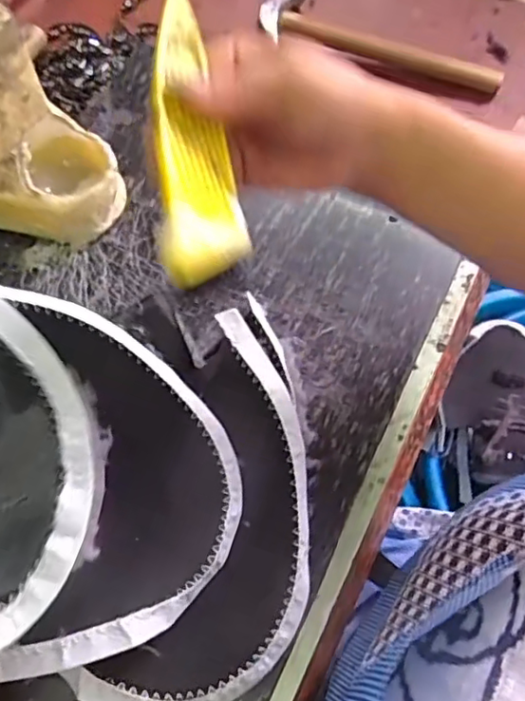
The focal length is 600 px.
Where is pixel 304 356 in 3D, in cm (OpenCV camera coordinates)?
(3.0, 0.8, 44.7)

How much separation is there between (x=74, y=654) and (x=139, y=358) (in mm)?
178

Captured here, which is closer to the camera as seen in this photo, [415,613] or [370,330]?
[415,613]

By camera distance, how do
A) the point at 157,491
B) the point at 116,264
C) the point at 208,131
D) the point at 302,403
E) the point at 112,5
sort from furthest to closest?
1. the point at 112,5
2. the point at 116,264
3. the point at 302,403
4. the point at 157,491
5. the point at 208,131

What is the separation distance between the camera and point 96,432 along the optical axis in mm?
303

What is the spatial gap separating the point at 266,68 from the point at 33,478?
0.696 ft

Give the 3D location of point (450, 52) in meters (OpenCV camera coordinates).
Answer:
(0.189, -0.298, 0.646)

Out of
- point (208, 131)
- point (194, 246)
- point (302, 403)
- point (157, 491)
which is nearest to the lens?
point (194, 246)

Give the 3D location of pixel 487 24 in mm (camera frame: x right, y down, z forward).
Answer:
(231, -332, 661)

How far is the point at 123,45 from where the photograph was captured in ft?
2.04

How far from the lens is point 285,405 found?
1.272 ft

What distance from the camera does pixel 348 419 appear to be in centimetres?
42.8

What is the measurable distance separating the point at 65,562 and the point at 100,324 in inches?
6.80

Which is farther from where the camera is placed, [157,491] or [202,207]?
[157,491]

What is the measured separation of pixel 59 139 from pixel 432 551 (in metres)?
0.40

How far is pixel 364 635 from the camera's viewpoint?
13.50 inches

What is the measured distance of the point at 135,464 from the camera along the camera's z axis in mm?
354

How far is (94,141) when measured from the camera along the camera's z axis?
48.2 centimetres

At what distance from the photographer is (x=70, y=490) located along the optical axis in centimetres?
26.4

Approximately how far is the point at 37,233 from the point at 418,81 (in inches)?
15.42

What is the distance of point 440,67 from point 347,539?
1.516 feet

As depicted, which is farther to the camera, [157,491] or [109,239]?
[109,239]

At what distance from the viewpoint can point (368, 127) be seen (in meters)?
0.30
